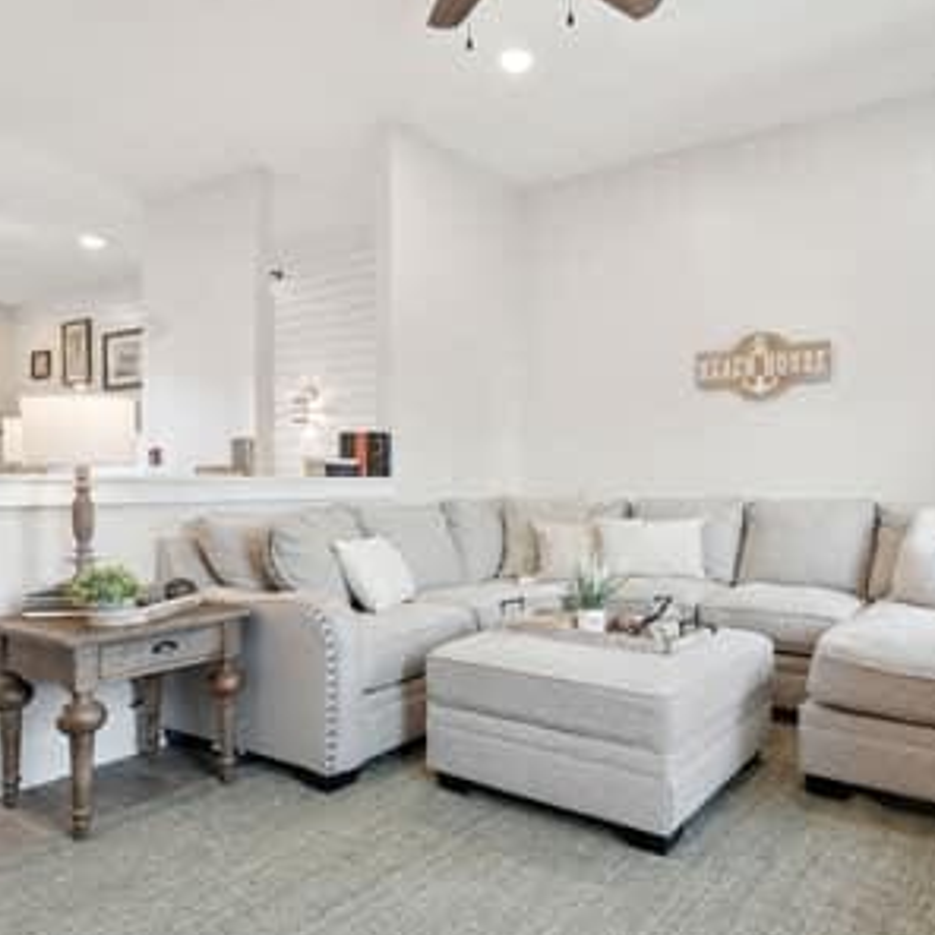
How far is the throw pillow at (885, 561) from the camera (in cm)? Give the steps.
Edge pixels: (896, 511), (872, 601)
Real span ≈ 43.3 cm
Span in the image = sqrt((896 - 872)^2 + (601 - 511)^2) = 93 px
Focal length ≈ 760 px
Distance from the camera = focal length * real span / span in the image = 760 * 43.3 / 93 = 353.8 cm
